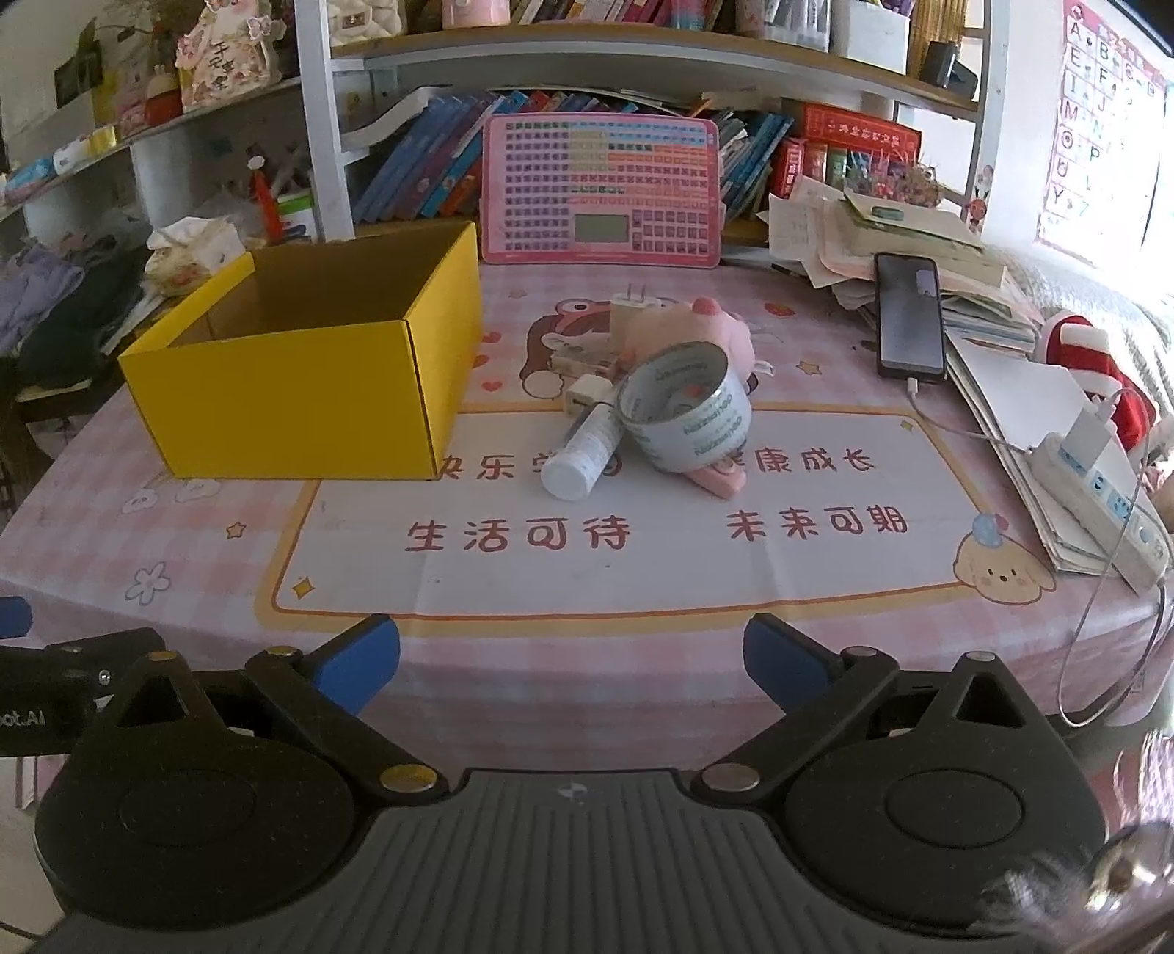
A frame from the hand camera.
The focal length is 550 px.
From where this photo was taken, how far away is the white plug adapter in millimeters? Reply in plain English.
460 mm or so.
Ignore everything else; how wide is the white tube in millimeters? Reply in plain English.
It measures about 29 mm.
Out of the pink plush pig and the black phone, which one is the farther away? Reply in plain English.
The black phone is further away.
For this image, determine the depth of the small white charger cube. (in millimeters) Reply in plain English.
Close to 397 mm.
